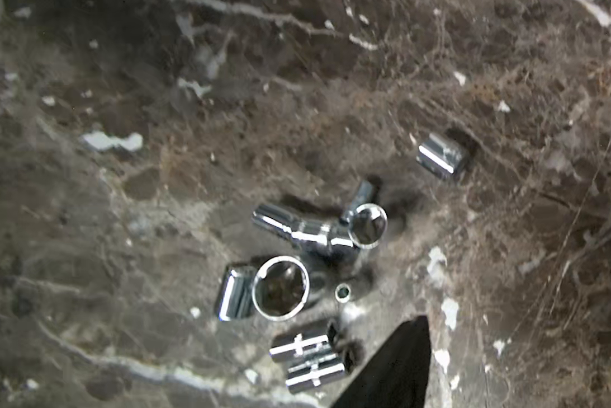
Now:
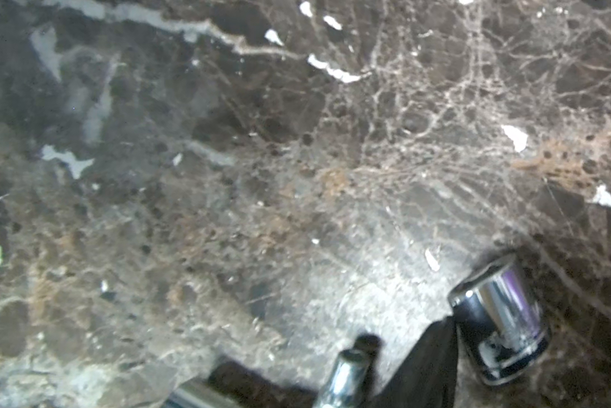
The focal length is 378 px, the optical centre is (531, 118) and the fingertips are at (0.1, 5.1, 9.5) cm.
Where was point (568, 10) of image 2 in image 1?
[488, 19]
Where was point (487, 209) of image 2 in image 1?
[443, 112]
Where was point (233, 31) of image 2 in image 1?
[305, 20]
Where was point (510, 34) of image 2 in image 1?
[459, 29]
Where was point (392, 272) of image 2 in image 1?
[390, 145]
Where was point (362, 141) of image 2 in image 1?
[377, 78]
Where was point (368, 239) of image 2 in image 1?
[378, 128]
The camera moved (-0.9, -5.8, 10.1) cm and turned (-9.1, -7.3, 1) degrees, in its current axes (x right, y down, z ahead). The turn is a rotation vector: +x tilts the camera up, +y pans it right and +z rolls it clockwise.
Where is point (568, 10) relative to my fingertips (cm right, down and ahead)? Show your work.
Match in image 1: (488, 19)
Lens distortion: small, but non-square pixels can throw off triangulation
Estimated depth ≈ 10.8 cm
Right of the camera ≈ 1.1 cm
Down from the camera ≈ -2.9 cm
Offset = (right, down, depth) − fingertips = (1.1, -2.9, 10.8) − (0.1, 5.1, 9.5) = (1.0, -8.0, 1.3) cm
Is that point where the fingertips would close? no
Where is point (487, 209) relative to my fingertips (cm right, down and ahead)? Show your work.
Match in image 1: (443, 112)
Lens distortion: small
Corrected for the turn = (443, 112) rotated by (9.1, 7.3, -1) degrees = (491, 53)
Shift in y = 53 − 209 = -156 px
Pixels from centre = 53 − 118 = -65 px
Depth = (focal length × move down − pixels from centre × move ahead) ÷ shift = (378 × (-5.8) − (-65) × 10.1) ÷ (-156) = (-2192.4 − (-656.5)) ÷ (-156) = -1535.9 ÷ (-156) = 9.8 cm
Right of the camera ≈ -1.1 cm
Down from the camera ≈ 2.2 cm
Offset = (right, down, depth) − fingertips = (-1.1, 2.2, 9.8) − (0.1, 5.1, 9.5) = (-1.2, -2.9, 0.3) cm
Is that point where the fingertips would close? no
